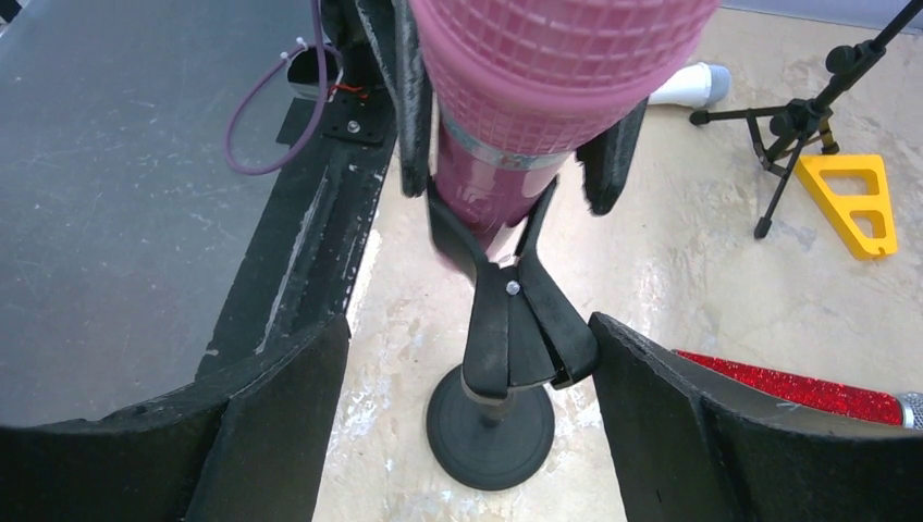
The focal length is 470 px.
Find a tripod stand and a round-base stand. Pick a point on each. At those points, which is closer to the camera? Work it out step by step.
Tripod stand: pixel (799, 124), depth ~ 45.4 cm
Round-base stand: pixel (491, 440), depth ~ 39.5 cm
Compare the depths: 39.5 < 45.4
Closer: round-base stand
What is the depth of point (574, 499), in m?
0.39
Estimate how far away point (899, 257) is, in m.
0.49
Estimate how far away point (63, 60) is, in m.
0.56
